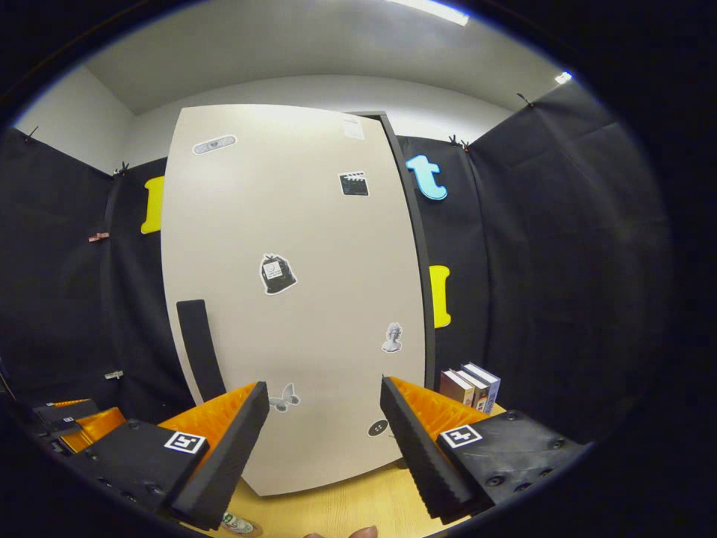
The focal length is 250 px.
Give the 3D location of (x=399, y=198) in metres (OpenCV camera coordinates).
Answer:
(0.072, -0.134, 0.384)

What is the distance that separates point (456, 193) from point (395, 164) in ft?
2.886

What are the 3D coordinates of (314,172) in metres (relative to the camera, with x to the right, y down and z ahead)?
(-0.059, -0.160, 0.319)

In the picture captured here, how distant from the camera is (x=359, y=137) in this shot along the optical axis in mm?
364

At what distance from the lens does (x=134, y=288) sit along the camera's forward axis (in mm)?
558

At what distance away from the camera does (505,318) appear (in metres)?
1.006

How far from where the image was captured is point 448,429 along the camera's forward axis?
0.244 ft

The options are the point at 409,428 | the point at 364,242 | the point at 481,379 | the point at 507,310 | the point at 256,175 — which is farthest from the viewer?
the point at 507,310

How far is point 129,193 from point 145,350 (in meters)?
0.721

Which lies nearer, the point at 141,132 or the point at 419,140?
the point at 141,132

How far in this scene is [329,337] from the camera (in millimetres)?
313

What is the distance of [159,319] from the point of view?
593 mm

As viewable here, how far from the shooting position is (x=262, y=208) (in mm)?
279

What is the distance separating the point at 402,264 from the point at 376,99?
139.4 centimetres

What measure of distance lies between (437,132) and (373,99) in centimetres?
44.9

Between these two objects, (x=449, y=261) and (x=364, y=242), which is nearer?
(x=364, y=242)

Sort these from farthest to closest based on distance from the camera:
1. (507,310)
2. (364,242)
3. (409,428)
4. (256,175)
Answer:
(507,310) → (364,242) → (256,175) → (409,428)

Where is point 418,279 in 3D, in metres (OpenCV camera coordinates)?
(0.100, 0.020, 0.387)

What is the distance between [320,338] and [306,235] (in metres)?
0.159

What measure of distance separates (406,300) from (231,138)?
1.266 ft

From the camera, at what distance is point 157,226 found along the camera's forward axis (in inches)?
24.72

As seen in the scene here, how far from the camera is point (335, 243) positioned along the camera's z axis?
12.84 inches

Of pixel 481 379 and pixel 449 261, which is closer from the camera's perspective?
pixel 481 379
